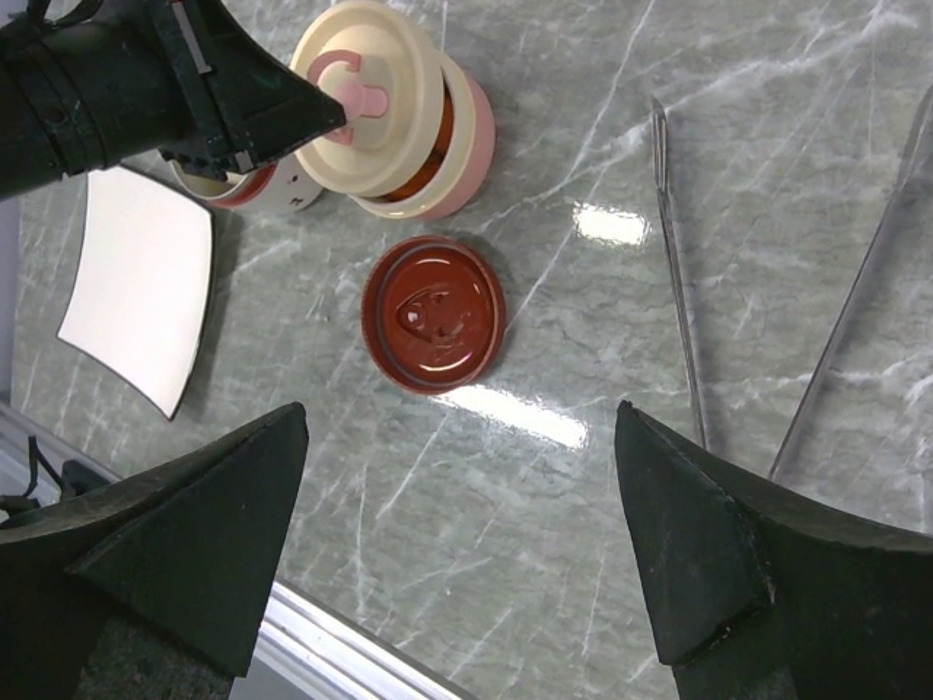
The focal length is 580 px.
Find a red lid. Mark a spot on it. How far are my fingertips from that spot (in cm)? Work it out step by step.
Where the fingertips would meet: pixel (456, 417), depth ~ 14.9 cm
Red lid: pixel (432, 298), depth ~ 43.0 cm
Forward = object depth - fingertip depth = 43.0 - 14.9 = 28.1 cm
Right of the fingertips ~ -2.8 cm
Down from the fingertips ~ -5.5 cm
Total distance = sqrt(forward**2 + right**2 + down**2) = sqrt(28.1**2 + (-2.8)**2 + (-5.5)**2) = 28.8 cm
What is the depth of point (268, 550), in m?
0.124
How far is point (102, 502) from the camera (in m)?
0.084
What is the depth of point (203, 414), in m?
0.575
